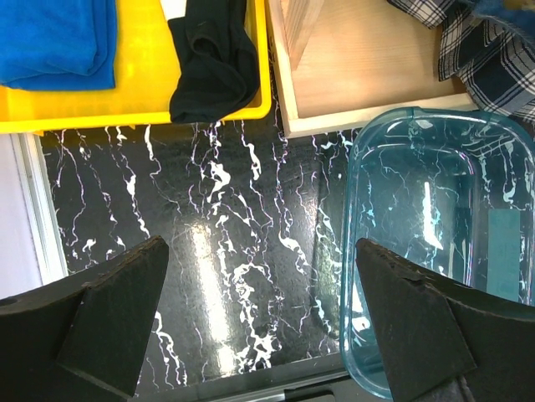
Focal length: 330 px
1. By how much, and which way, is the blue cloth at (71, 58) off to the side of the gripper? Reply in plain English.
Laterally, the blue cloth at (71, 58) lies away from the gripper tips by 24.8 centimeters to the left.
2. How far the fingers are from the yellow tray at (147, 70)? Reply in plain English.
The distance separating the yellow tray at (147, 70) from the fingertips is 40.3 centimeters.
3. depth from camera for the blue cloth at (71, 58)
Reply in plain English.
From where the picture was taken, the blue cloth at (71, 58) is about 40.4 centimeters away.
